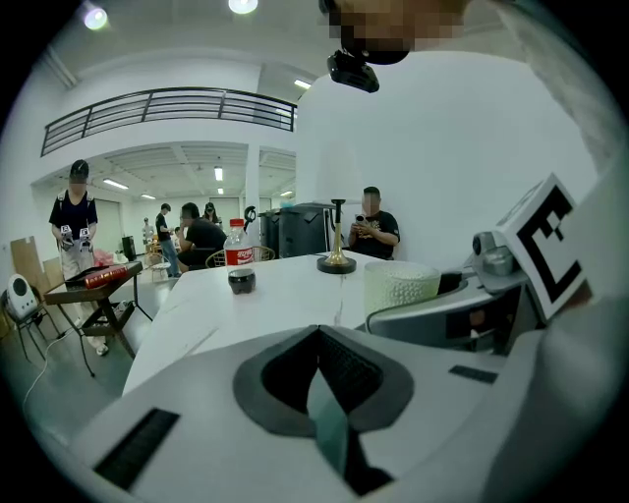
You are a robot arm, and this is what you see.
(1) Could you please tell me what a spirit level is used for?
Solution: A spirit level is used to check whether a surface is perfectly horizontal or vertical.
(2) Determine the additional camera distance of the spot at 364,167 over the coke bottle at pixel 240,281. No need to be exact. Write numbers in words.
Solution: one hundred nineteen centimetres
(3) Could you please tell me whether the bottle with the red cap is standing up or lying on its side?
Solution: The bottle is standing upright on the table.
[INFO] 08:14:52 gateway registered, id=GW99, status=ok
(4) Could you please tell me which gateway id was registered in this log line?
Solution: GW99
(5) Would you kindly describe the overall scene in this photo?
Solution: This is a wide fisheye view of a bright, white-walled indoor space with a railed upper level. A white table holds a few items near a gripper in the foreground. Several people are standing or sitting around the room.
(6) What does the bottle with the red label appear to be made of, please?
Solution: Clear plastic
